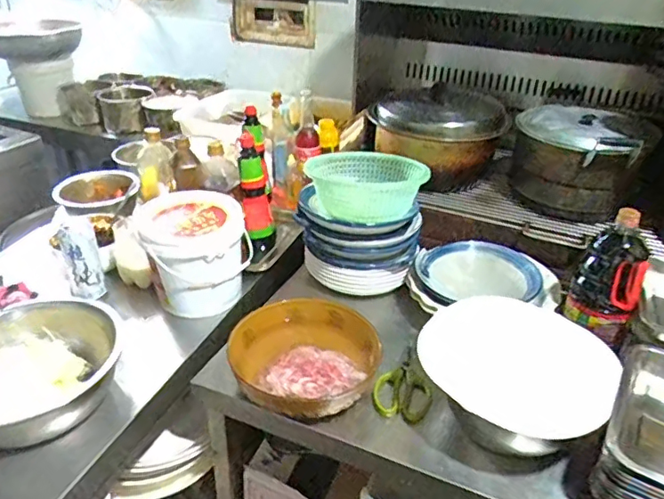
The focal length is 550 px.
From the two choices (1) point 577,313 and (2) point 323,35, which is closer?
(1) point 577,313

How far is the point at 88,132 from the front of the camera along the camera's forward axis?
82.24 inches

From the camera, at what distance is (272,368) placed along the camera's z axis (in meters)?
0.921

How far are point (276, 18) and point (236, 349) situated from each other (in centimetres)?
148.8

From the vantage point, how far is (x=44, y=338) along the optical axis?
0.954 meters

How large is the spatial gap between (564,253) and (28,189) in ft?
5.912

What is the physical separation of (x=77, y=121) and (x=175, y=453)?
1.479 meters

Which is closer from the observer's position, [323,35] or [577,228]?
[577,228]

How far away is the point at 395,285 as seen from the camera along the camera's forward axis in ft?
3.791

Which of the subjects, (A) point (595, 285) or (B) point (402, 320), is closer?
(A) point (595, 285)

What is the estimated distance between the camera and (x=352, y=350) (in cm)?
100.7

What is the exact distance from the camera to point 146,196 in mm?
1271

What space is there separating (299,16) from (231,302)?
128.3cm

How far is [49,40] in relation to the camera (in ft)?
6.438

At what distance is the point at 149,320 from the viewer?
3.603ft

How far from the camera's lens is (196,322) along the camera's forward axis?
1082mm

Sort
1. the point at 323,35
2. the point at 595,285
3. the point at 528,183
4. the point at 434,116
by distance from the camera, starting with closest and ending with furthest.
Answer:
the point at 595,285 → the point at 528,183 → the point at 434,116 → the point at 323,35

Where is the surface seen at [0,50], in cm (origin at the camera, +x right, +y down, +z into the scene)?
(-121.3, -72.8, 201.1)

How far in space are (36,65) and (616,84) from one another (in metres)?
1.930

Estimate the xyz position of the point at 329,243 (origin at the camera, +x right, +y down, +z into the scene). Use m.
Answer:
(-0.005, -0.012, 1.141)

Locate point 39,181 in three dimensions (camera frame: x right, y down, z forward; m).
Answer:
(-1.065, -0.248, 2.001)

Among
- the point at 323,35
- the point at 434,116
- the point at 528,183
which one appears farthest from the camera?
the point at 323,35

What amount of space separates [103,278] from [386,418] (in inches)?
24.76
